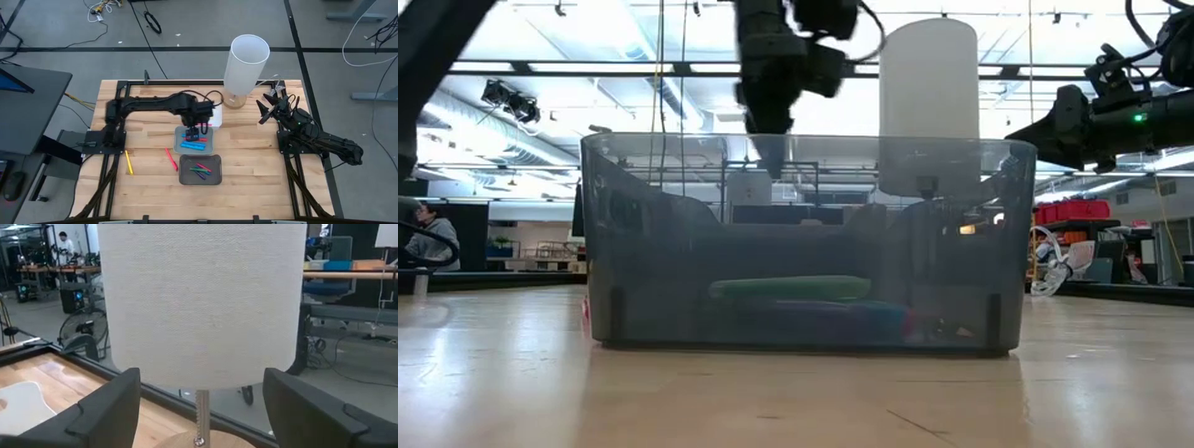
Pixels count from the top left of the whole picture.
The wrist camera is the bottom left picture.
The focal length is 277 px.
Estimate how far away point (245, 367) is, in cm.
19.1
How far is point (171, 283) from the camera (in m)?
0.181
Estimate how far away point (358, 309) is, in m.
1.903
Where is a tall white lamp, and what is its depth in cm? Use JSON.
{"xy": [201, 279], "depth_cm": 17.8}
